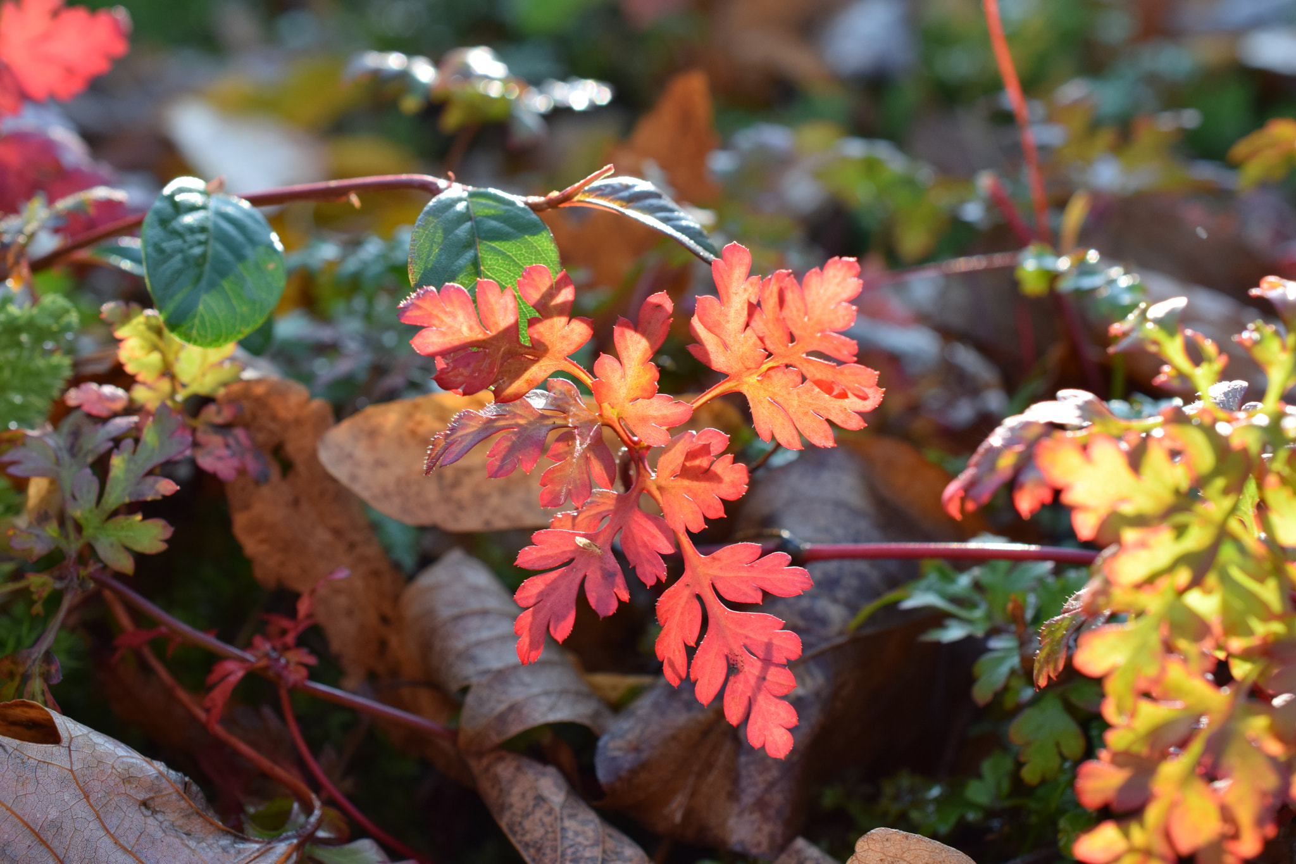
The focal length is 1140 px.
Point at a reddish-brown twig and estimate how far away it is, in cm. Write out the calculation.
Location: (319, 196)
Opposite edges: (31, 262), (610, 169)
Size in pixels = √((610 − 31)² + (262 − 169)²) = 586 px
True size ≈ 6.6 cm
Depth = focal length × true size ÷ size in pixels = 1140 × 6.6 ÷ 586 = 12.8 cm
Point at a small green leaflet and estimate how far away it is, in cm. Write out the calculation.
Location: (210, 263)
Opposite edges: (176, 179), (240, 338)
Size in pixels = √((240 − 176)² + (338 − 179)²) = 171 px
True size ≈ 1.8 cm
Depth = focal length × true size ÷ size in pixels = 1140 × 1.8 ÷ 171 = 12.0 cm
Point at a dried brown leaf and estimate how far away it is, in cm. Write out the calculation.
Location: (828, 692)
Opposite edges: (685, 840), (937, 478)
Size in pixels = √((937 − 685)² + (840 − 478)²) = 441 px
True size ≈ 5.6 cm
Depth = focal length × true size ÷ size in pixels = 1140 × 5.6 ÷ 441 = 14.5 cm
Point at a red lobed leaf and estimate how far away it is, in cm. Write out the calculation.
Location: (735, 636)
Opposite edges: (686, 535), (771, 756)
Size in pixels = √((771 − 686)² + (756 − 535)²) = 237 px
True size ≈ 2.3 cm
Depth = focal length × true size ÷ size in pixels = 1140 × 2.3 ÷ 237 = 11.1 cm
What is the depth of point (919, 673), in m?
0.157
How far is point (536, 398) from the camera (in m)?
0.112
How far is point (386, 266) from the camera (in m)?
0.179
